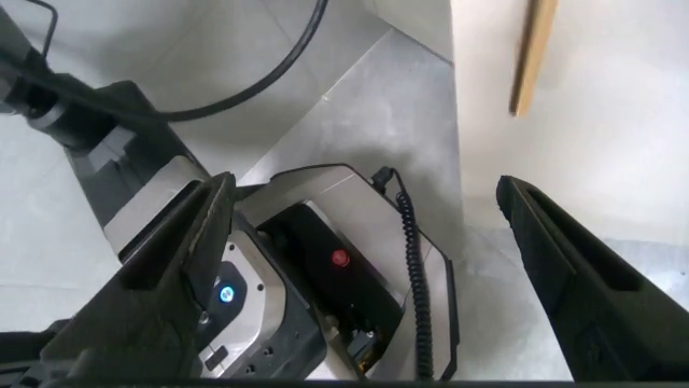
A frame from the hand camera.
Input: Which is nearest the camera out of the surface at (71, 285) and the surface at (487, 334)?
Output: the surface at (487, 334)
Input: How far back from the lens is the grey floor tiles at (355, 97)?
Output: 91.9 centimetres
Input: How far is the surface at (468, 301) from where the picture was taken?
Output: 69.3 centimetres
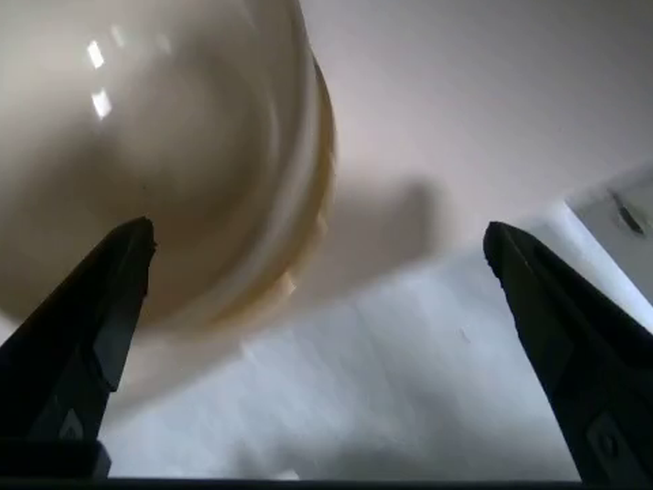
Input: Which is nearest the camera out of the surface at (124, 453) and the surface at (302, 392)?
Output: the surface at (302, 392)
Input: How far back from the lens is the surface at (423, 312)?
Output: 54.6 centimetres
Input: How far is the surface at (626, 105) from where the picture was taken?
Output: 14.7 centimetres
